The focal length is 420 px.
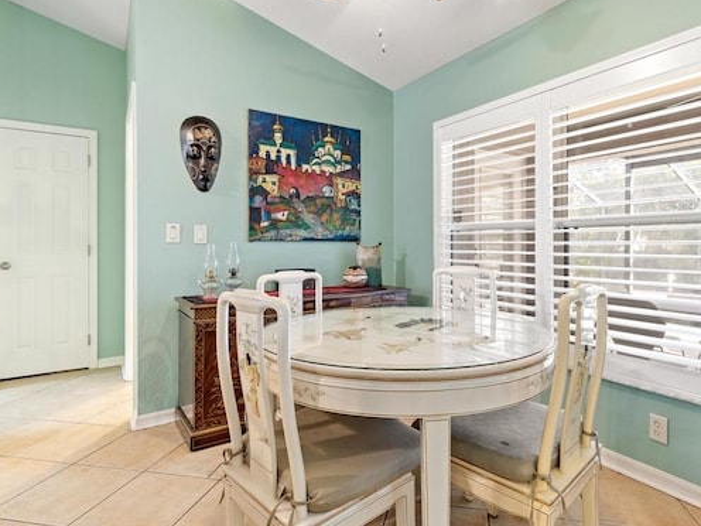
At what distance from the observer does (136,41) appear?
2800 millimetres

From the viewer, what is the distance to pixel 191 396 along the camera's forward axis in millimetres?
2664

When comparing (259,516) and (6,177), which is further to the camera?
(6,177)

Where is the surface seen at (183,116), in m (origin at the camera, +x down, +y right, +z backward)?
(-0.99, -1.12, -2.93)

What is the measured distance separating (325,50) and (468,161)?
151 centimetres

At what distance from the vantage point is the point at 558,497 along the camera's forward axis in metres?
1.26

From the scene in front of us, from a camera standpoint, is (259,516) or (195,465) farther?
(195,465)

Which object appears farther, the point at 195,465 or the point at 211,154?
the point at 211,154

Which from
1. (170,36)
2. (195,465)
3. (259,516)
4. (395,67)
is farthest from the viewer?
(395,67)

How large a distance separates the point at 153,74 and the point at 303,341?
220cm

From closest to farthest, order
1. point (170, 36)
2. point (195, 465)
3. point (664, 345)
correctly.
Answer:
point (664, 345)
point (195, 465)
point (170, 36)

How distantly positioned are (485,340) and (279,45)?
2801mm

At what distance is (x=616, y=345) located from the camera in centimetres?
213

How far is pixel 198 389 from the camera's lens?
2586 millimetres

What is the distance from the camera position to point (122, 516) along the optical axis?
1960 mm

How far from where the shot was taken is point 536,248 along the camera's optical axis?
254 cm

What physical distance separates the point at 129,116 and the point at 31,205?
51.8 inches

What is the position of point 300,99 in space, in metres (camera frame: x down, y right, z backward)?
(-1.30, -0.39, -3.39)

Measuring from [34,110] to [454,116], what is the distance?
3.57m

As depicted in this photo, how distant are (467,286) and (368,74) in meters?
2.21

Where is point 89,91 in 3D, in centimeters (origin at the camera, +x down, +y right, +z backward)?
(-158, -238, -406)

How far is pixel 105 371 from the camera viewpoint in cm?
413

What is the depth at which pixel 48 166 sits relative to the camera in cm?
393
